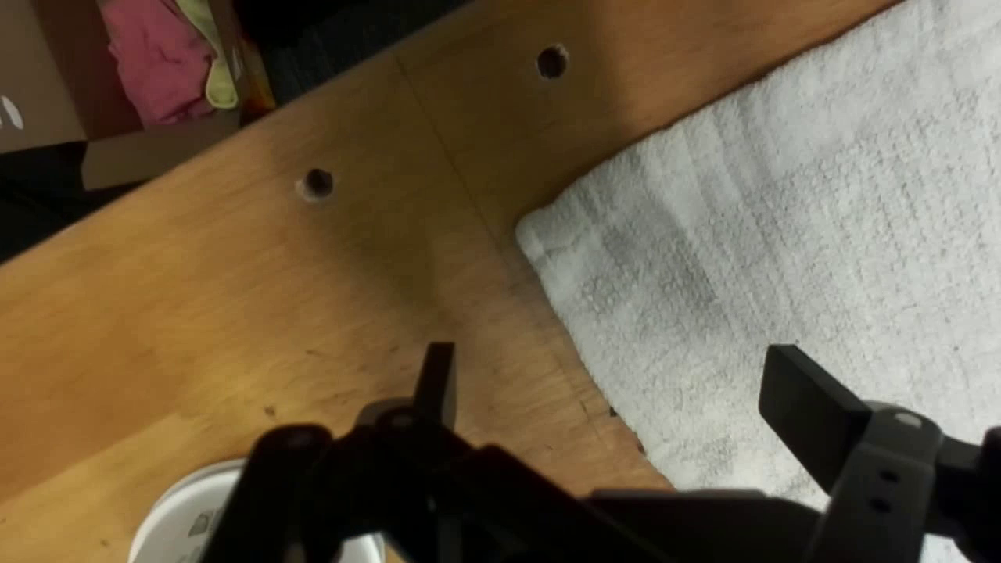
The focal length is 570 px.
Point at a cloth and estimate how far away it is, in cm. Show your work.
Location: (161, 51)
Edges: (117, 66), (210, 47)
Apparent span = √((210 − 117)² + (66 − 47)²) = 95 px
Physical span ≈ 15.6 cm
Distance = focal length × physical span ÷ apparent span = 570 × 15.6 ÷ 95 = 93.6 cm
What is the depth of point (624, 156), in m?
0.182
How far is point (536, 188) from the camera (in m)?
0.185
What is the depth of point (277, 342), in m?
0.194
